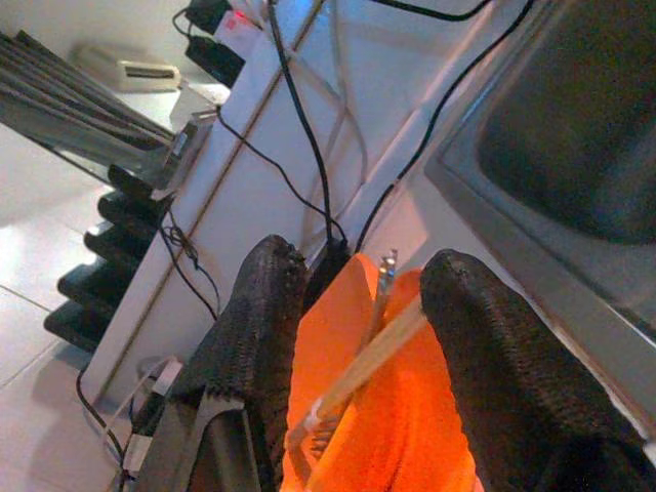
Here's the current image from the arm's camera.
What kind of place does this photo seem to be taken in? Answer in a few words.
Indoors, in a tiled room

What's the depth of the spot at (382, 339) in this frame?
Seen from the camera, the spot at (382, 339) lies at a depth of 15.1 cm.

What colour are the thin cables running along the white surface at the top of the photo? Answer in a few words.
Mostly black, some white

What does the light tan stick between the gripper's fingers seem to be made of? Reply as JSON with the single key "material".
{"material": "wood"}

